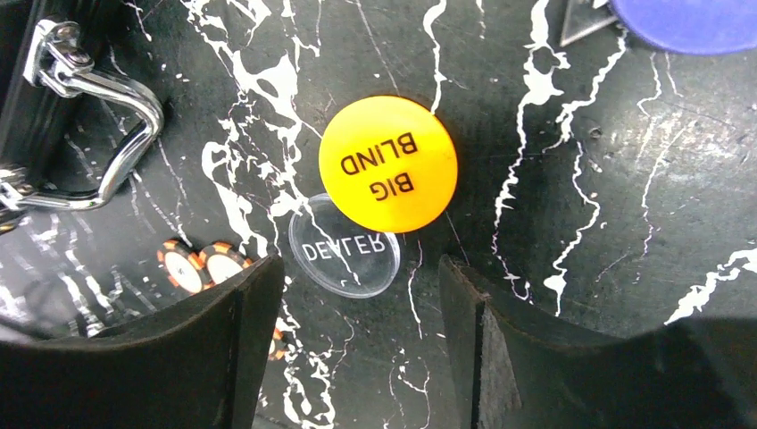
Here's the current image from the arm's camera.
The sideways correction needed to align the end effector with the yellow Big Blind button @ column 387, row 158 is 1.1 centimeters right.
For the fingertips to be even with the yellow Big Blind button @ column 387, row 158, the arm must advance 1.6 centimeters.
